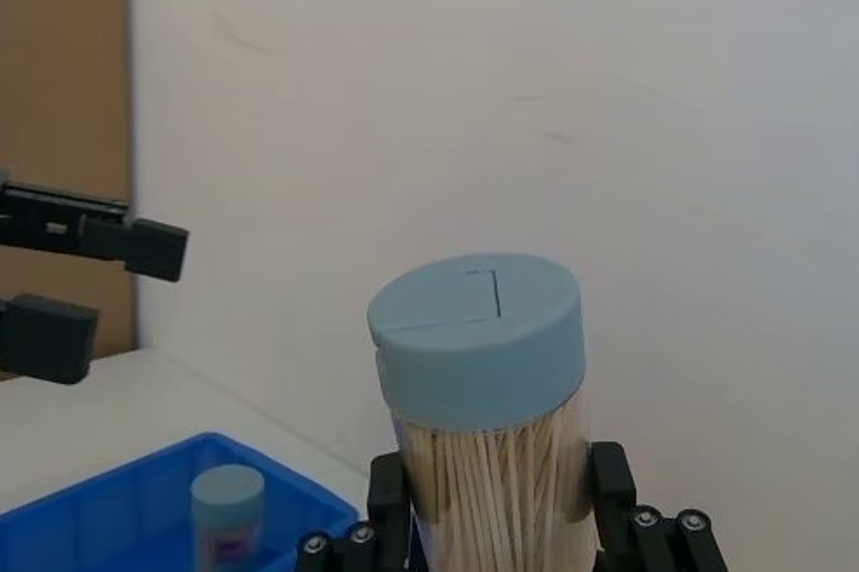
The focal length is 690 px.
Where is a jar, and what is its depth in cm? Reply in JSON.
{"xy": [477, 334], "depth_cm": 13.1}
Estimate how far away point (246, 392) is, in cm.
76.3
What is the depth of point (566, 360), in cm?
13.8
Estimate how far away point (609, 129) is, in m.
0.46
